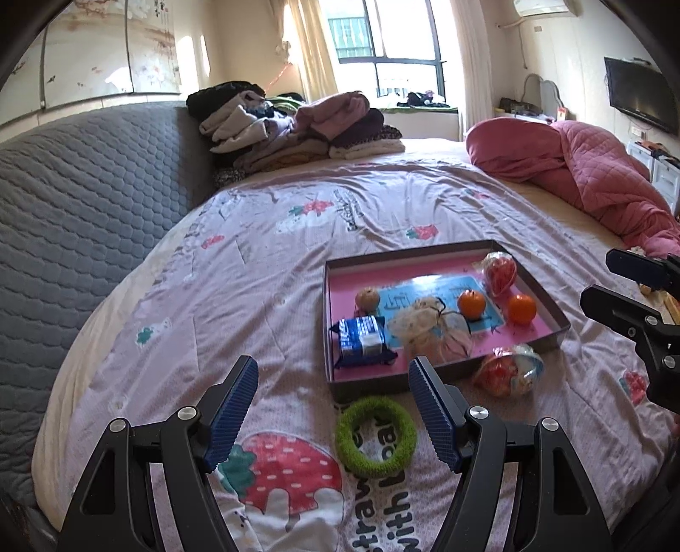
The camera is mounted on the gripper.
Prompt: Please give distance of the surface at column 396, row 257 from the surface at column 496, row 344.
1: 0.435 m
2: 0.211 m
Response: 2

Prompt: Could you tell me how far apart the surface at column 271, row 202 and the surface at column 463, row 129 really are?
1: 2.708 m
2: 3.800 m
Response: 1

Prompt: Between the surface at column 131, row 151 and the surface at column 249, row 102, what's the distance?
1: 0.729 m
2: 1.347 m
Response: 1

Prompt: Can you tell how far the surface at column 179, row 237 is from the camera?
1: 0.465 m
2: 0.950 m
3: 0.665 m
Response: 3

Prompt: Camera-to-surface at column 249, row 102 range?
1: 1.741 m
2: 1.059 m
Response: 2

Prompt: Measured from the camera, is the surface at column 463, row 129 farther than the surface at column 396, row 257?
1: Yes
2: No
Response: 1

Prompt: Of the surface at column 271, row 202 and the surface at column 496, row 344, which one is farther from the camera?
1: the surface at column 496, row 344
2: the surface at column 271, row 202
Response: 2

